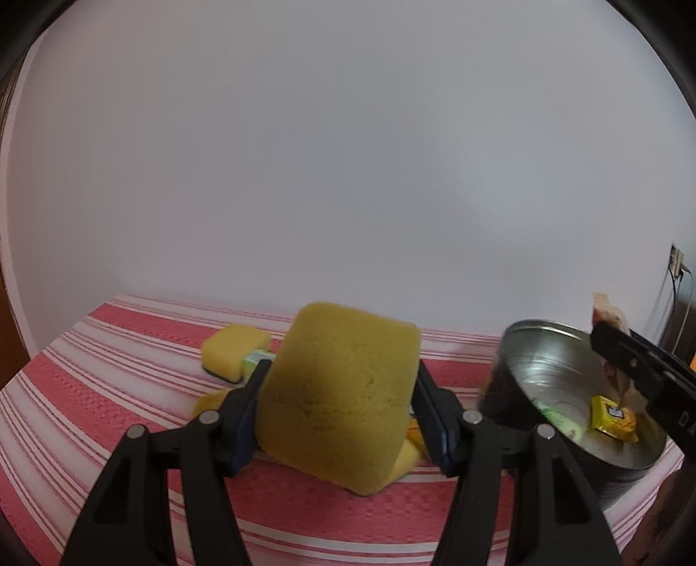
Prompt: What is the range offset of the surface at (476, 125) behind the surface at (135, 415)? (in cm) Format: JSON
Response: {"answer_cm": 9.3}

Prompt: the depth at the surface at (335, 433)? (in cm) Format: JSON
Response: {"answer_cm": 7.9}

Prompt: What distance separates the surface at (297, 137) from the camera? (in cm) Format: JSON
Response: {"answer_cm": 31.7}

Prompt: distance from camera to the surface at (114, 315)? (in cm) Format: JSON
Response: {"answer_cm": 32.5}

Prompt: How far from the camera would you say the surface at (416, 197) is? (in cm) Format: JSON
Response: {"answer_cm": 32.9}

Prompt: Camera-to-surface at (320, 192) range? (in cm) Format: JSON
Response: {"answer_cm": 34.4}

